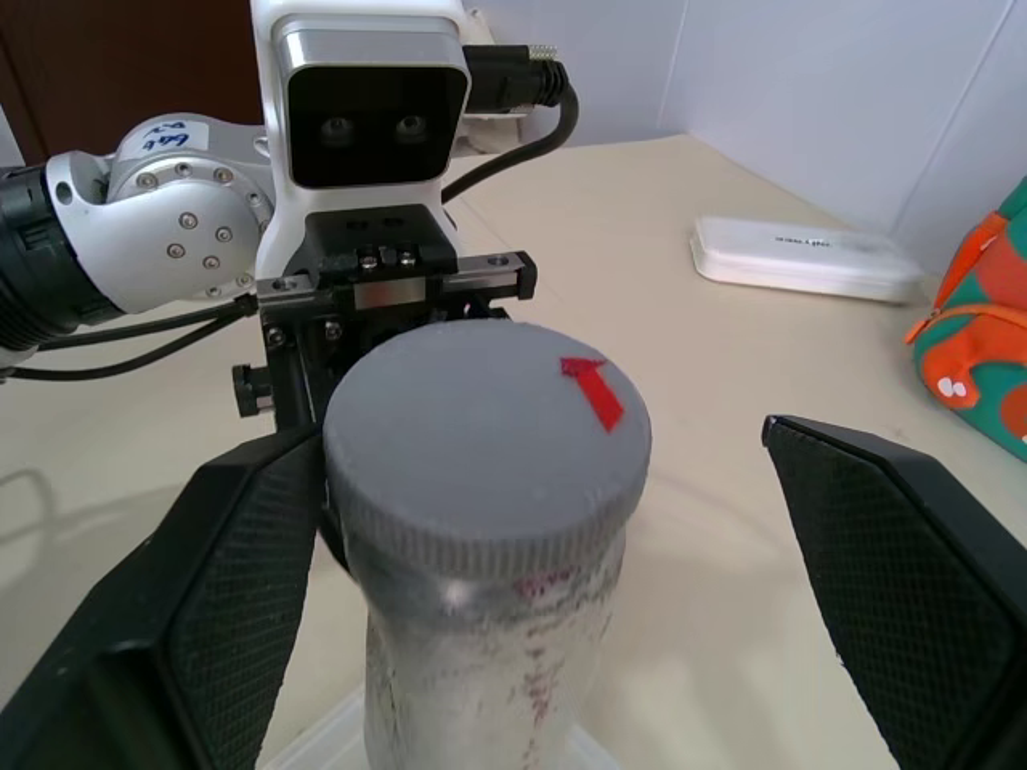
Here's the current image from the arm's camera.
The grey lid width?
1.8 inches.
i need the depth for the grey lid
3.4 inches.
